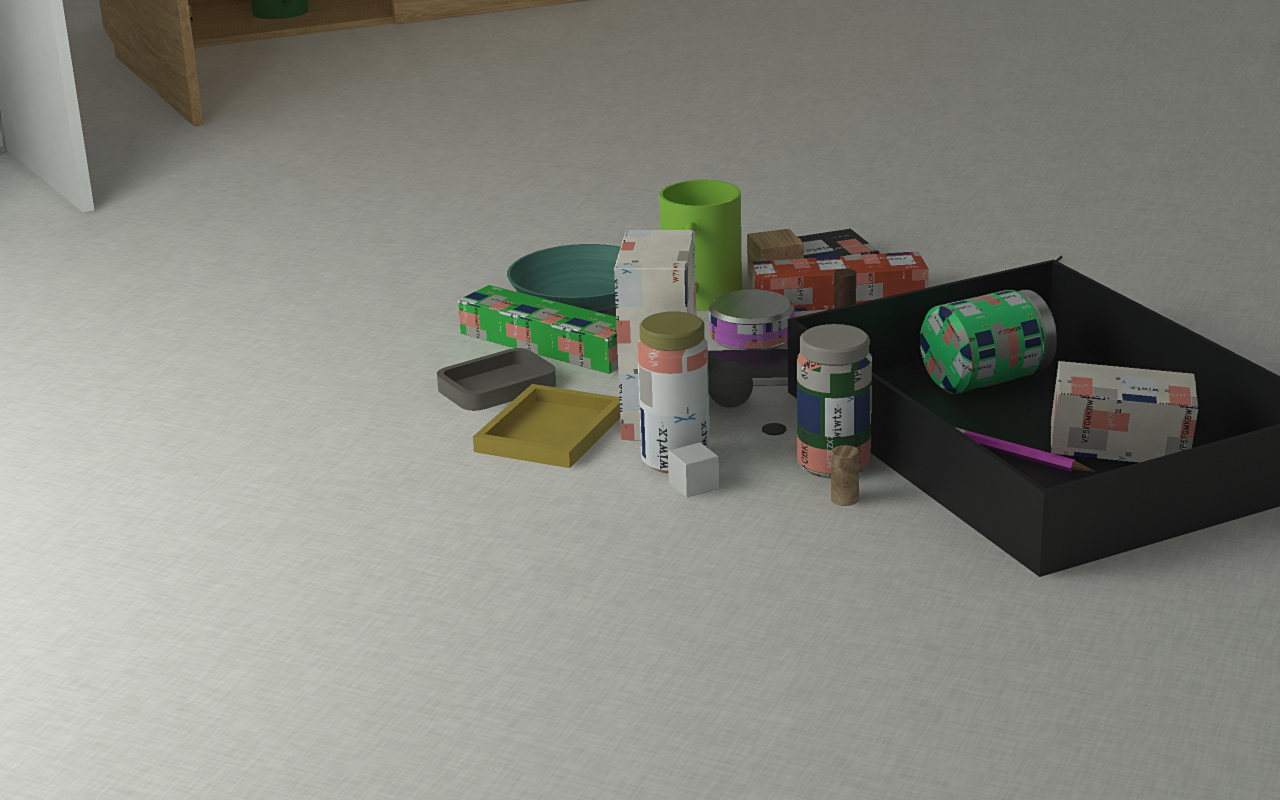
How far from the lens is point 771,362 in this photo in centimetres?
199.0

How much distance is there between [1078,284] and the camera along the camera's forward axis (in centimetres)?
199.2

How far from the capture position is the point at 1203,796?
135.1cm

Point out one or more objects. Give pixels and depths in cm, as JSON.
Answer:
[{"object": "cylinder", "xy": [845, 475], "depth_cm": 172.2}, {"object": "mug", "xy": [711, 231], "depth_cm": 209.9}]

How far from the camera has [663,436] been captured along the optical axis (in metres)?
1.780

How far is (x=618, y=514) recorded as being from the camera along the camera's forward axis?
1.735 metres

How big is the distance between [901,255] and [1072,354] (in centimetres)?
23.9

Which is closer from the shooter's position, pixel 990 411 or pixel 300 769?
pixel 300 769

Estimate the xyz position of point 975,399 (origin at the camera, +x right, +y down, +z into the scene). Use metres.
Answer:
(0.311, 0.000, 1.910)

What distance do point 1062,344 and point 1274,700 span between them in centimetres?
62.8

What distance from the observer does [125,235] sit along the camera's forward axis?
2403mm

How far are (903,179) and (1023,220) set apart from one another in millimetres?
196

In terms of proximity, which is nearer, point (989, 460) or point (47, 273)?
point (989, 460)

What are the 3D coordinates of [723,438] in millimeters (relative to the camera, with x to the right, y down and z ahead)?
(75, 35, 1860)

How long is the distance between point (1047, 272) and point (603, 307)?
0.447 metres

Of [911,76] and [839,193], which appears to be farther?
[911,76]

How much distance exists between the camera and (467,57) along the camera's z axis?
3.058 meters

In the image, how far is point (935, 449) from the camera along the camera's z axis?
172.0 cm
